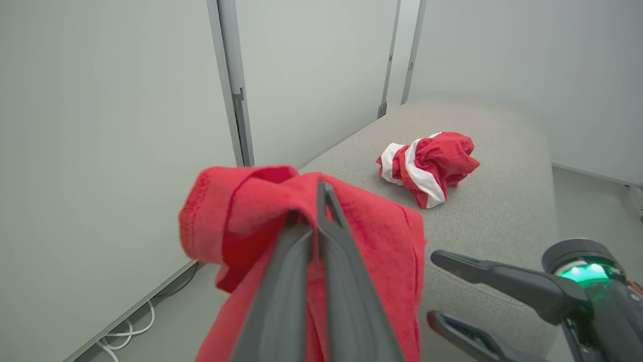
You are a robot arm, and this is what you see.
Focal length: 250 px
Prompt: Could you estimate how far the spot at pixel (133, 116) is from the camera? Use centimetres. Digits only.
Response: 46.7

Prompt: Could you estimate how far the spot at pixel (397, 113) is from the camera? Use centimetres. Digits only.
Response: 94.3

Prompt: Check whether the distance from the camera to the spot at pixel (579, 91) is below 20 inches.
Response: no

